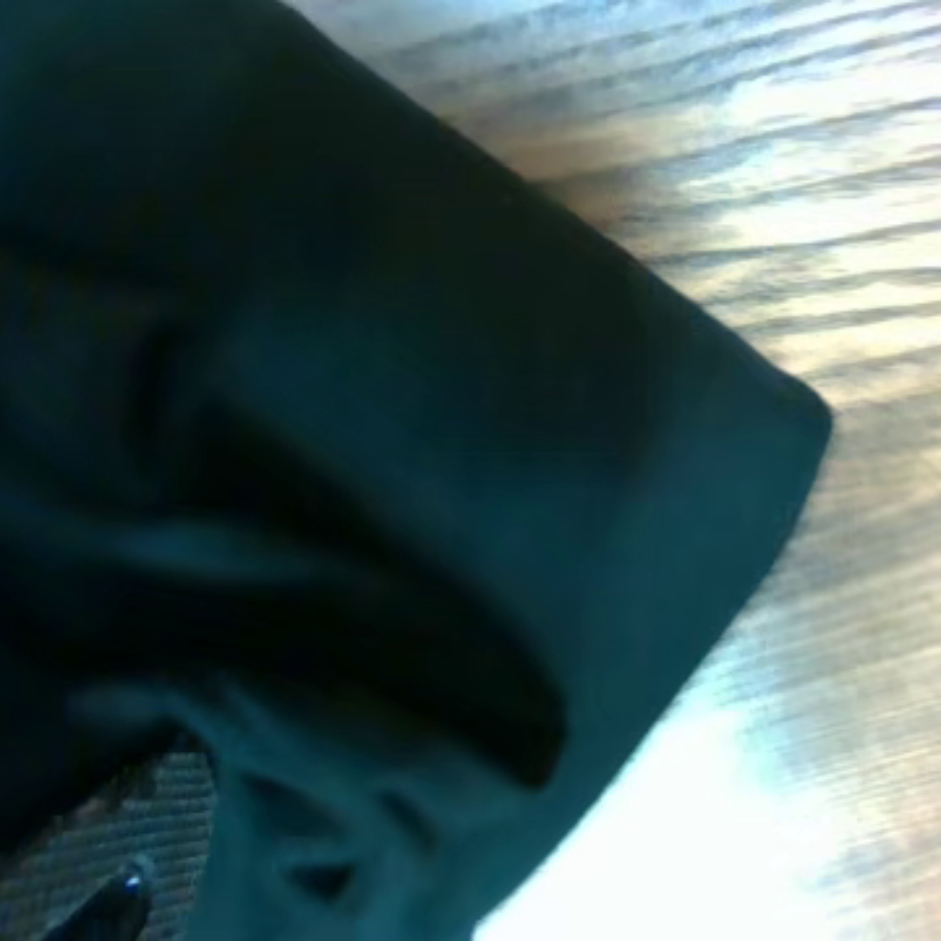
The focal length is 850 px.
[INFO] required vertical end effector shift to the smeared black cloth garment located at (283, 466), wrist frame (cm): up by 1.8
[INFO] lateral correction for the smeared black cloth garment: left
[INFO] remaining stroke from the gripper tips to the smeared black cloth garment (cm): 4.3
